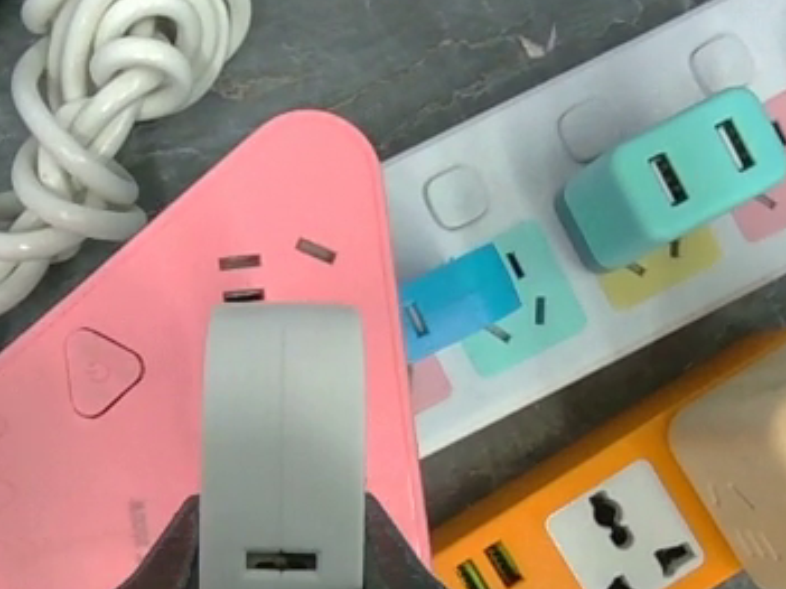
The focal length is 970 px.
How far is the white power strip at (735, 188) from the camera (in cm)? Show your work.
Physical size ≈ 7.6 cm
Endpoints: (657, 32), (779, 276)
Size in the image = √((779 - 657)² + (276 - 32)²) = 273 px
Depth = focal length × physical size / size in the image = 970 × 7.6 / 273 = 27.0 cm
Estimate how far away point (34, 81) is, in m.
0.266
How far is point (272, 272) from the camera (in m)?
0.178
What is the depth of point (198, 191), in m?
0.177
